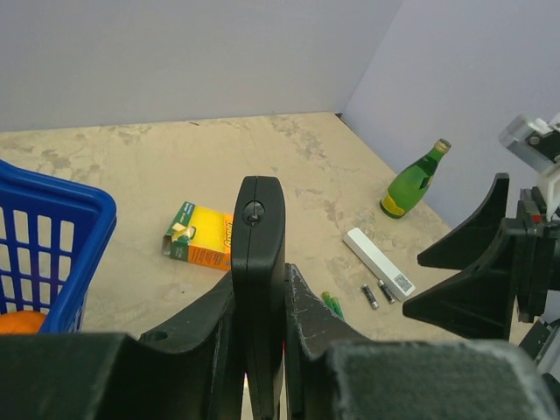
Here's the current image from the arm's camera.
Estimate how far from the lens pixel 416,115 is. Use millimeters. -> 843 millimeters
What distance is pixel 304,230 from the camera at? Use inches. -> 24.1 inches
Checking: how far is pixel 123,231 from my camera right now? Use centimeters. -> 48.0 centimeters
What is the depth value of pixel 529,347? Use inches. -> 24.4 inches
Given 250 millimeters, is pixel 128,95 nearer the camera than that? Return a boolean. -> false
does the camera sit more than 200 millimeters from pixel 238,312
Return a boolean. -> false
